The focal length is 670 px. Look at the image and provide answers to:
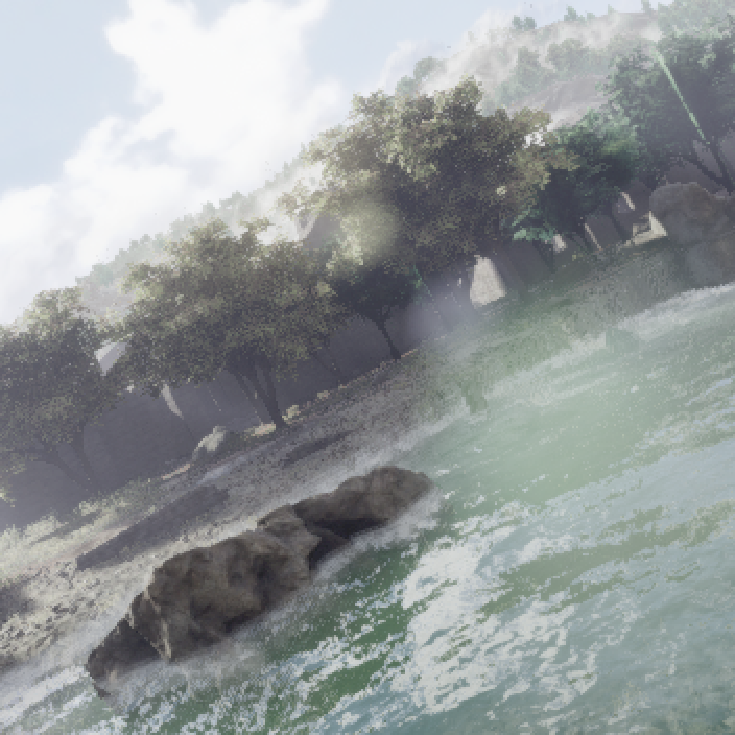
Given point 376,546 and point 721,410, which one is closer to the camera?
point 376,546

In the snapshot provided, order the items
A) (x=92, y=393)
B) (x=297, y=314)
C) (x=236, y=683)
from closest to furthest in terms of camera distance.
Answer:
(x=236, y=683) → (x=297, y=314) → (x=92, y=393)

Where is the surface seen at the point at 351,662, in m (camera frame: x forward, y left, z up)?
(10.28, 0.18, -4.10)

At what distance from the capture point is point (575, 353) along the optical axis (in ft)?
71.1

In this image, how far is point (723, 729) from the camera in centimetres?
597

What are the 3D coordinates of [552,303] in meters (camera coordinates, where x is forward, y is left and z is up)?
(28.59, -8.09, 2.89)

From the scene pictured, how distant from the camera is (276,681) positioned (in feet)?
32.1

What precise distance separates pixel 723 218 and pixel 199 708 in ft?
104

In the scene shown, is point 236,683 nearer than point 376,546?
Yes

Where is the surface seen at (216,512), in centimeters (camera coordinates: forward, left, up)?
(1940, 409, -380)

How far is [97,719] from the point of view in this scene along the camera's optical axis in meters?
12.5

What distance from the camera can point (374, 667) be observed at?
10246 millimetres

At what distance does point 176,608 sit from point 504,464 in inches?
329

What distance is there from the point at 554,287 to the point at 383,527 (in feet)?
82.5

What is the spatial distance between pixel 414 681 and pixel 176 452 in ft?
98.9

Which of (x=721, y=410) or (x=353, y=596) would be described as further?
(x=721, y=410)

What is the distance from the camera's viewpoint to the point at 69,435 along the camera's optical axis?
1046 inches

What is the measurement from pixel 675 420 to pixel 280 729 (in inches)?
357

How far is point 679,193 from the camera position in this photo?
3181cm

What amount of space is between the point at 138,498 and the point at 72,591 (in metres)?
5.22

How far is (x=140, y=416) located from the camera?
1447 inches

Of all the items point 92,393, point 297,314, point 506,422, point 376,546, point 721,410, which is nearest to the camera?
point 376,546

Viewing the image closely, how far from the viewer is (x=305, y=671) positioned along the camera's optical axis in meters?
9.73
